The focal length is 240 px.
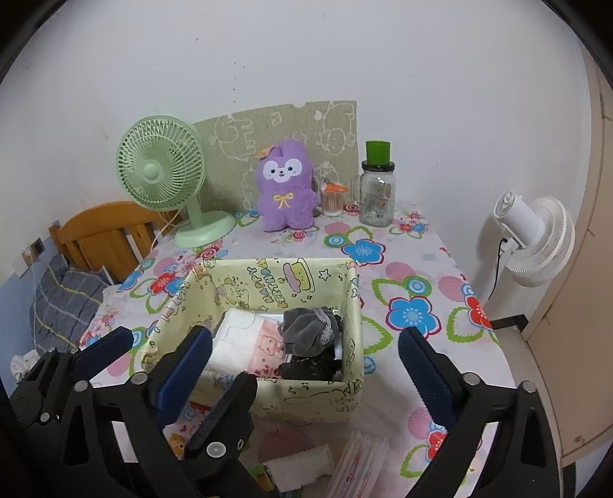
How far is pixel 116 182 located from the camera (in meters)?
0.59

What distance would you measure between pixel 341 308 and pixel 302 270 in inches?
2.86

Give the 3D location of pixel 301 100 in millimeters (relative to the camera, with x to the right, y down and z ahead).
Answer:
(-8, -394, 475)

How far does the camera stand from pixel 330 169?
57.9 cm

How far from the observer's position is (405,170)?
558 mm

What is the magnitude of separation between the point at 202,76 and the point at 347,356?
2.244 ft

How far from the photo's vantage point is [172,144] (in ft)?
1.16

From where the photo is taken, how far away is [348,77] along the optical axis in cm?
43.1

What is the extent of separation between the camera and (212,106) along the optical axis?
483mm

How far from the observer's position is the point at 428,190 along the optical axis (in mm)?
581

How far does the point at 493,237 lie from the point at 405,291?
608 millimetres

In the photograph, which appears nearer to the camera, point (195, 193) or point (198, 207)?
point (195, 193)

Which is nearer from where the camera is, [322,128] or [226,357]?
[226,357]

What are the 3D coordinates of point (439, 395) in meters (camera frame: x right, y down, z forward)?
(0.048, 0.048, 0.065)

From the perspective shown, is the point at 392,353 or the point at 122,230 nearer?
the point at 392,353

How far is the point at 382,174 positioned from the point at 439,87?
33.2 cm

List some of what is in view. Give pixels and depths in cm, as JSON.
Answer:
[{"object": "basket", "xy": [347, 387], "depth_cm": 14.1}]

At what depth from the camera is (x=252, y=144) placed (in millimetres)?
549
